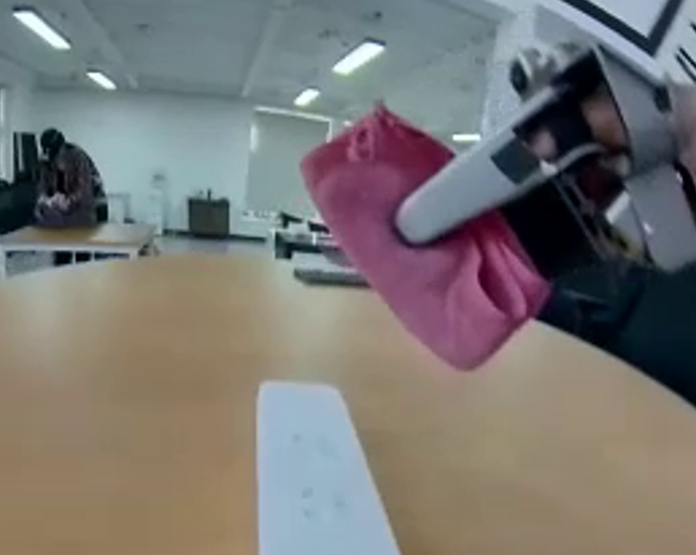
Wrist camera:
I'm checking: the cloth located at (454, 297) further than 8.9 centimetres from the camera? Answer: yes
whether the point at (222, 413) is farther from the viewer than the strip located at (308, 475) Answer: yes
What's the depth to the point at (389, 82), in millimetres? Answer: 4875
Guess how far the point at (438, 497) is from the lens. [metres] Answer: 0.23
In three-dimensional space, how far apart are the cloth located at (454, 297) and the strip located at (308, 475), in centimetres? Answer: 12
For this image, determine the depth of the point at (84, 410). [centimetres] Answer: 24
